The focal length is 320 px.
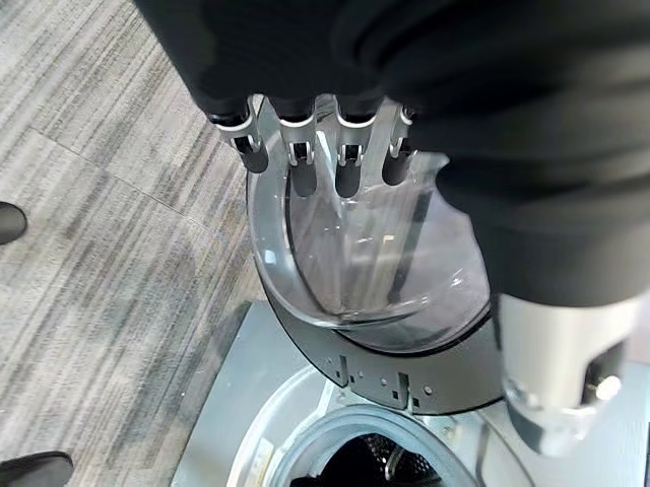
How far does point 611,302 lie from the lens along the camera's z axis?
62 millimetres

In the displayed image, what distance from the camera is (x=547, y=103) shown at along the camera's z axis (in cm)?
4.7

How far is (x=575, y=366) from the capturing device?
0.238 ft

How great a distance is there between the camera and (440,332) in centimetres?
33.4

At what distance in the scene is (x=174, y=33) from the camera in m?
0.066

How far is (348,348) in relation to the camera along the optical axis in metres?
0.426

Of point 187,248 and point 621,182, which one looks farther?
point 187,248

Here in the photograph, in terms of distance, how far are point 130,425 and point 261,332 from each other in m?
0.275

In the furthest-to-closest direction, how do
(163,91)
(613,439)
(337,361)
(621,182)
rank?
(163,91), (337,361), (613,439), (621,182)

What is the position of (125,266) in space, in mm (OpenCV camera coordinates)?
(-362, 7, 561)

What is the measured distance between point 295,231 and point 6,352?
1.521ft

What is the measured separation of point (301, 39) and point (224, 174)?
668mm

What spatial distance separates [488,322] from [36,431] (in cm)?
66.0

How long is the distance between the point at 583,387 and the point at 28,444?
0.703 metres

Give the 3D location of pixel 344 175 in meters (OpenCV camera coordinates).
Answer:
(0.007, -0.048, 0.176)

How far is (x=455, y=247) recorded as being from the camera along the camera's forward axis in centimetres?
31.4

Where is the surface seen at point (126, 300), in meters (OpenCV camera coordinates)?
(-0.362, 0.068, 0.563)

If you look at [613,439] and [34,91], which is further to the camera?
[34,91]

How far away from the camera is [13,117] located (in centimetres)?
45.8

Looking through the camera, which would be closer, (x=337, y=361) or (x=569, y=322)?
(x=569, y=322)

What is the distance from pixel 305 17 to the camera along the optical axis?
5.6 cm

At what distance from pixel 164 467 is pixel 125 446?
0.090m

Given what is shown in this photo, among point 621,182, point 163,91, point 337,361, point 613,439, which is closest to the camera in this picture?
point 621,182
